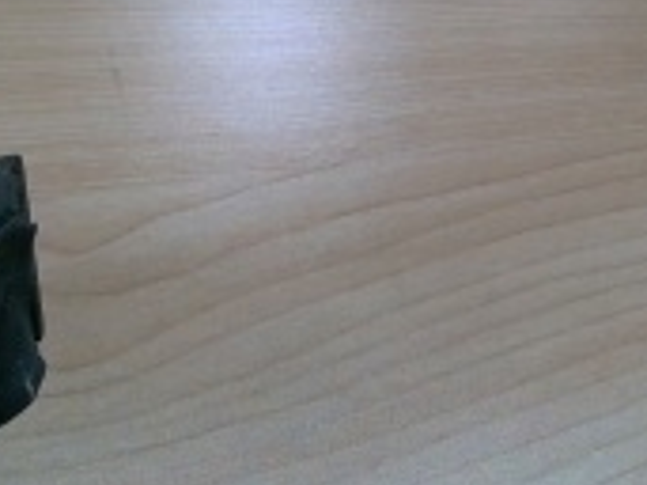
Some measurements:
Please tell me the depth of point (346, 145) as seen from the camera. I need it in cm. 18
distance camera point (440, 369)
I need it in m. 0.15
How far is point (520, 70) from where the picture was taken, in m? 0.21
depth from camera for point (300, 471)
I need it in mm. 130
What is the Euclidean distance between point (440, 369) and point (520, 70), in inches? 4
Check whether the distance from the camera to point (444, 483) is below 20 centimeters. Yes
